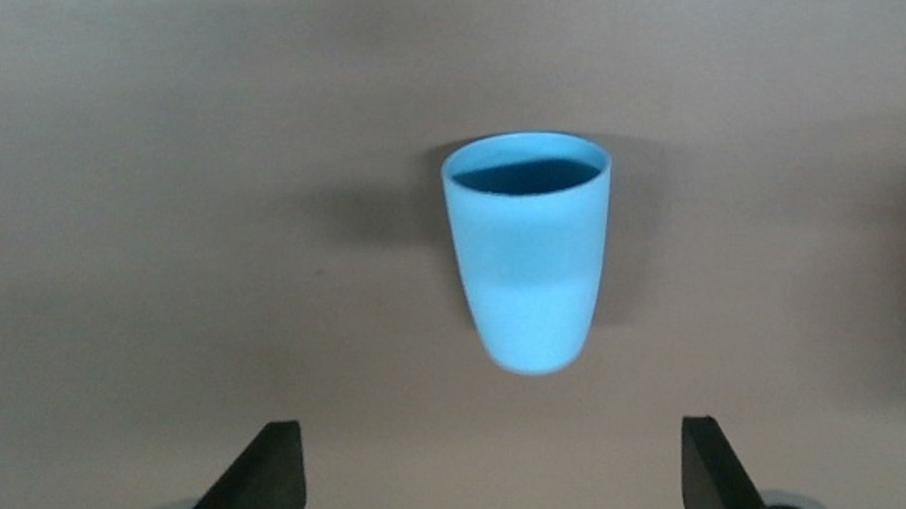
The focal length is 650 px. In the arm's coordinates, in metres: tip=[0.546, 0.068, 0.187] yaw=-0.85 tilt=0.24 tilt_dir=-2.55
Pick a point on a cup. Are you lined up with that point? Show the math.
Cup: at (526, 285)
Spot straight below the gripper: (516, 238)
Gap right in the image: about 0.003 m
Gap up in the image: about -0.024 m
Image right, in the arm's axes = (cos(yaw), sin(yaw)) = (cos(-0.85), sin(-0.85)) = (0.660, -0.751)
Image up, in the arm's axes = (-sin(yaw), cos(yaw)) = (0.751, 0.660)
Move = gap right * image right + gap up * image up = 0.003 * (0.660, -0.751) + (-0.024) * (0.751, 0.660) = (-0.016, -0.018) m
New position = tip + move = (0.546, 0.068) + (-0.016, -0.018) = (0.530, 0.050) m
Length of the move = sqrt((-0.016)^2 + (-0.018)^2) = 0.024 m
Lined up (within 0.02 m)? 0.024 >= 0.02, so no
